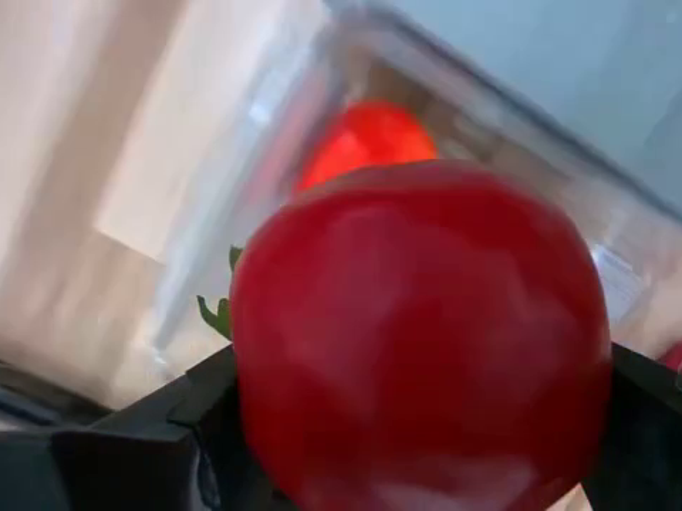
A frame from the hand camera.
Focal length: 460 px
**Question:** I'd like the distance from the camera to the spot at pixel x=43, y=22. Measure in mm. A rough figure will do.
**Answer:** Somewhere near 240 mm.

**Question:** Give the depth of the spot at pixel x=471, y=334 relative to the camera. Measure in mm. A rough figure will do.
**Answer:** 62 mm from the camera.

**Question:** Looking at this photo, what's the depth of the spot at pixel x=317, y=261 (mm)? A rough figure will do.
**Answer:** It's 66 mm away.

**Question:** How far is the spot at pixel x=654, y=70 from me, looking through this camera (mm)? A rough figure will do.
**Answer:** It's roughly 229 mm from the lens.

